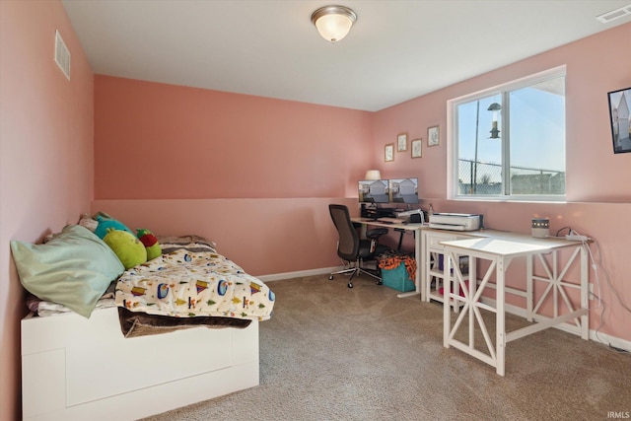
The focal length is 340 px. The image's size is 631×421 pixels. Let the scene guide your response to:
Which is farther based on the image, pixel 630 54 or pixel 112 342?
pixel 630 54

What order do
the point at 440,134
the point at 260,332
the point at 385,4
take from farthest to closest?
the point at 440,134 > the point at 260,332 > the point at 385,4

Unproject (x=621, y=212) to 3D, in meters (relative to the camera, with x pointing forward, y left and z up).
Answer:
(2.44, -2.21, -0.01)

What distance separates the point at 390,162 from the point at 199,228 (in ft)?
9.18

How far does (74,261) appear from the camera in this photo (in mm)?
1621

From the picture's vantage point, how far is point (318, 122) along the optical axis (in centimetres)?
486

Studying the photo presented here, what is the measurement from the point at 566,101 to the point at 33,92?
12.5ft

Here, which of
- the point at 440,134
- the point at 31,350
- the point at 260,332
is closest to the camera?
the point at 31,350

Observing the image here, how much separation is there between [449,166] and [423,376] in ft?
8.70

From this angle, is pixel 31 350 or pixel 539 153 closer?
pixel 31 350

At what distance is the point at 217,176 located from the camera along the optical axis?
4.24 m

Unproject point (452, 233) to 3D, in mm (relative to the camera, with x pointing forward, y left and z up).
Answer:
(3246, -1315, -218)

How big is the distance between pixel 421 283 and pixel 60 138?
11.2 ft

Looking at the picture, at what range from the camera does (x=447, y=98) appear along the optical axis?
4.00 meters

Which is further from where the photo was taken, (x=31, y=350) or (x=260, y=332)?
(x=260, y=332)

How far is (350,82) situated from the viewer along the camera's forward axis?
12.7 ft

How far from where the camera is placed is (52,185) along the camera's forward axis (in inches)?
82.8

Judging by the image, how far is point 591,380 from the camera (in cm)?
205

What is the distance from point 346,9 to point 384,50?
81 cm

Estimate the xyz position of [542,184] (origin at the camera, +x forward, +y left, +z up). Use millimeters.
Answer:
(3199, -2157, 243)

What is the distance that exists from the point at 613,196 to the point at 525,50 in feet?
4.72

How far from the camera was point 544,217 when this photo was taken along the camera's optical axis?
293 centimetres

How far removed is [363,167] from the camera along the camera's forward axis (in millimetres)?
5266
